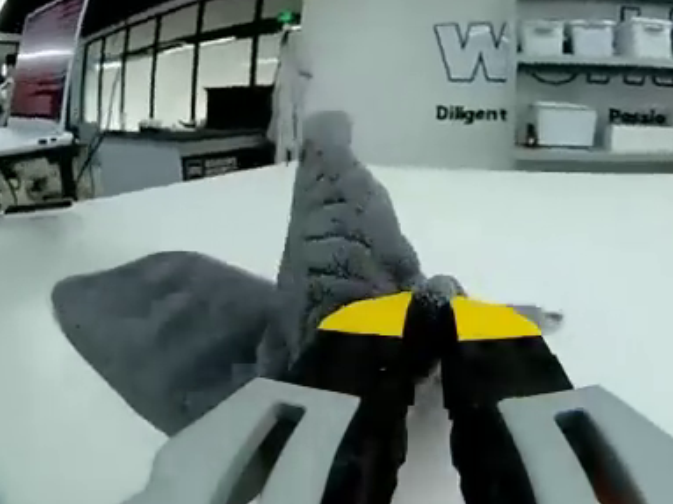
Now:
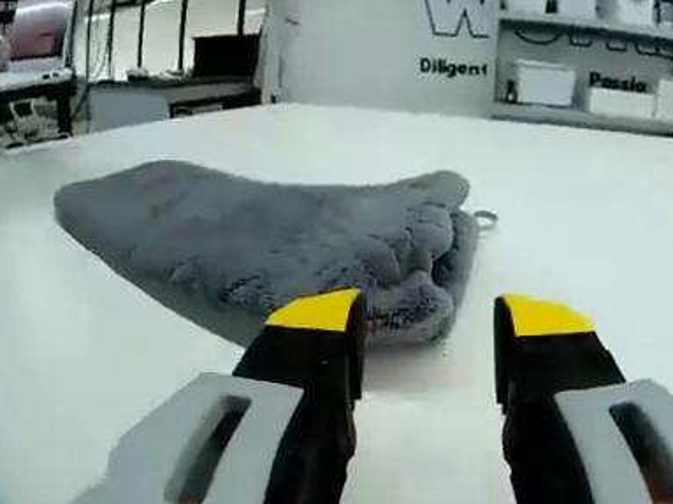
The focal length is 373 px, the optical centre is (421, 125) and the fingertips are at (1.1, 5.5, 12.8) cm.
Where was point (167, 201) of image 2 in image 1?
[175, 308]
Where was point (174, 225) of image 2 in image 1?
[184, 343]
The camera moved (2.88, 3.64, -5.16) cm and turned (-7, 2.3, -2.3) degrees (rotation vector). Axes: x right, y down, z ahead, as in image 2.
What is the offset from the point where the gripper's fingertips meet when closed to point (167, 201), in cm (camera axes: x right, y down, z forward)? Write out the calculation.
In image 1: (175, 308)
Lens distortion: too large to triangulate
Depth by eye ≈ 24.5 cm
Right of the camera ≈ -20.4 cm
Down from the camera ≈ 6.0 cm
From the fingertips = (right, down, depth) - fingertips = (-20.4, 6.0, 24.5) - (1.1, 5.5, 12.8) = (-21.5, 0.5, 11.7) cm
Is that point where the fingertips would close? no
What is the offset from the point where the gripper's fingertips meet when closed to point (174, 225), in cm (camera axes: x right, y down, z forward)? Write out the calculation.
In image 1: (184, 343)
Lens distortion: too large to triangulate
Depth by eye ≈ 20.6 cm
Right of the camera ≈ -16.7 cm
Down from the camera ≈ 6.8 cm
From the fingertips = (right, down, depth) - fingertips = (-16.7, 6.8, 20.6) - (1.1, 5.5, 12.8) = (-17.8, 1.3, 7.8) cm
Is that point where the fingertips would close? no
